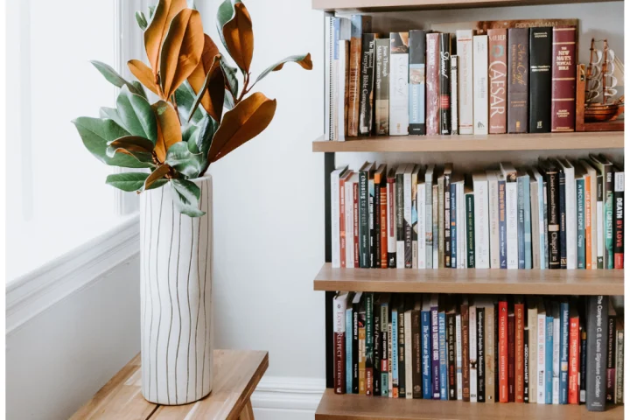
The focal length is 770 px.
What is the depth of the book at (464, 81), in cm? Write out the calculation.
Endpoints: (464, 29), (464, 134)
Real size ~ 25.3 cm
Apparent size = 134 - 29 = 105 px
Depth = focal length * real size / apparent size = 770 * 25.3 / 105 = 185.5 cm
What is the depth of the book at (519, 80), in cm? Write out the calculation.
Endpoints: (518, 27), (518, 133)
Real size ~ 25.3 cm
Apparent size = 133 - 27 = 106 px
Depth = focal length * real size / apparent size = 770 * 25.3 / 106 = 183.8 cm
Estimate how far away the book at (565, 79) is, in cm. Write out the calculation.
Endpoints: (564, 26), (563, 131)
Real size ~ 24.9 cm
Apparent size = sqrt((564 - 563)**2 + (131 - 26)**2) = 105 px
Depth = focal length * real size / apparent size = 770 * 24.9 / 105 = 182.6 cm
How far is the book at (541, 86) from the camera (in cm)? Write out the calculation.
Endpoints: (540, 26), (540, 132)
Real size ~ 25.2 cm
Apparent size = 132 - 26 = 106 px
Depth = focal length * real size / apparent size = 770 * 25.2 / 106 = 183.1 cm
